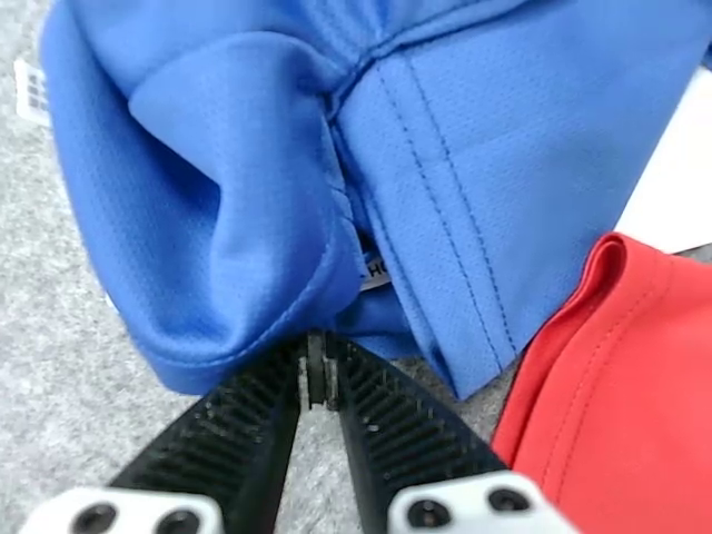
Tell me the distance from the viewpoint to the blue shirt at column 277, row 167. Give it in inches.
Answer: ~3.4 in.
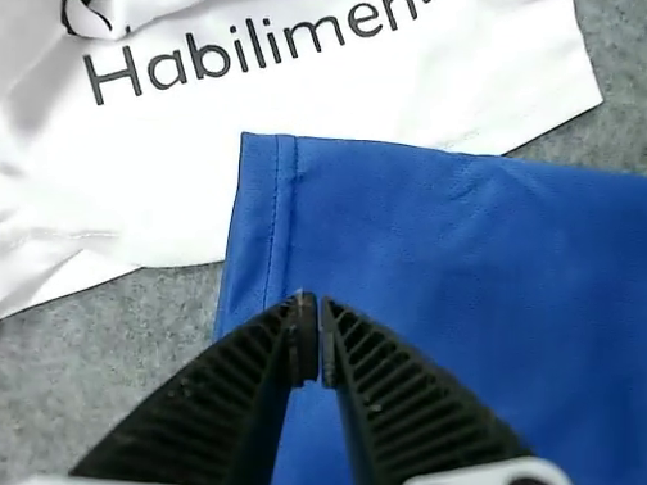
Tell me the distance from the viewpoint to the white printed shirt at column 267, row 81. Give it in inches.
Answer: ~7.7 in.
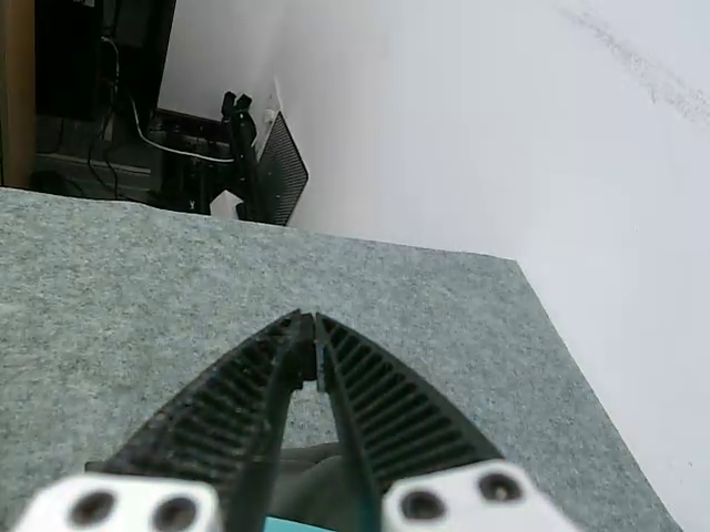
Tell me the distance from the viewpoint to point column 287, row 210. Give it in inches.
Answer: ~46.0 in.
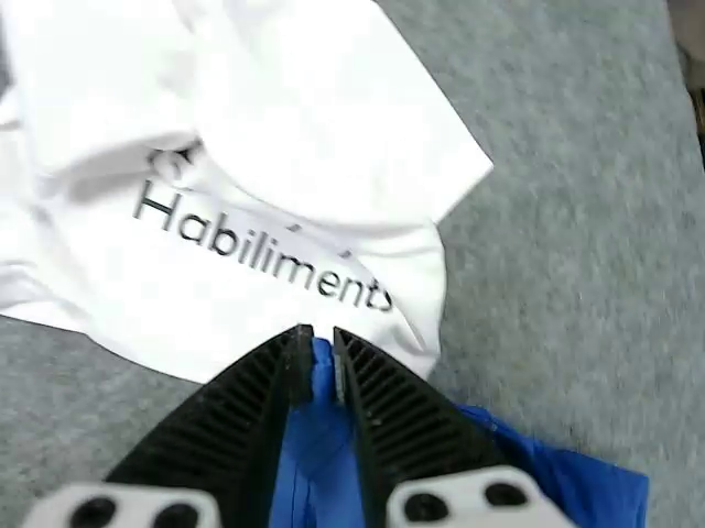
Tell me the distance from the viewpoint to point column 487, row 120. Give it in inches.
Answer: ~11.2 in.
